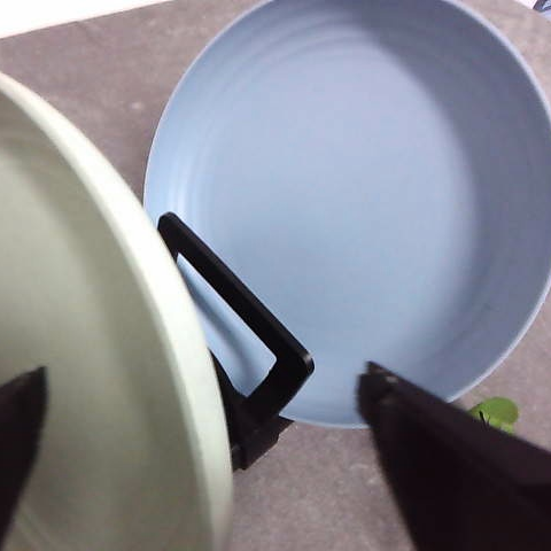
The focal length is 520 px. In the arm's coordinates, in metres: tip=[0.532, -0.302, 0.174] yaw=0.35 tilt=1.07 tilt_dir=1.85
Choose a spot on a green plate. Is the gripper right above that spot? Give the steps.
Green plate: at (36, 334)
Spot straight below the gripper: (204, 381)
Offset right in the picture ≈ -0.051 m
Offset up in the picture ≈ 0.029 m
Picture right, in the arm's axes = (cos(yaw), sin(yaw)) = (cos(0.35), sin(0.35)) = (0.939, 0.343)
Picture up, in the arm's axes = (-sin(yaw), cos(yaw)) = (-0.343, 0.939)
Move = offset right × picture right + offset up × picture up = -0.051 × (0.939, 0.343) + 0.029 × (-0.343, 0.939) = (-0.058, 0.010) m
New position = tip + move = (0.532, -0.302) + (-0.058, 0.010) = (0.474, -0.292) m
Distance to move = √((-0.058)² + 0.010²) = 0.059 m
Lined up (within 0.02 m)? 0.059 ≥ 0.02, so no
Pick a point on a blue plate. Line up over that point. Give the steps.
Blue plate: at (369, 194)
Spot straight below the gripper: (204, 381)
Offset right in the picture ≈ 0.087 m
Offset up in the picture ≈ 0.130 m
Picture right, in the arm's axes = (cos(yaw), sin(yaw)) = (cos(0.35), sin(0.35)) = (0.939, 0.343)
Picture up, in the arm's axes = (-sin(yaw), cos(yaw)) = (-0.343, 0.939)
Move = offset right × picture right + offset up × picture up = 0.087 × (0.939, 0.343) + 0.130 × (-0.343, 0.939) = (0.037, 0.152) m
New position = tip + move = (0.532, -0.302) + (0.037, 0.152) = (0.569, -0.150) m
Distance to move = √(0.037² + 0.152²) = 0.156 m
Lined up before the move (within 0.02 m)? 0.156 ≥ 0.02, so no
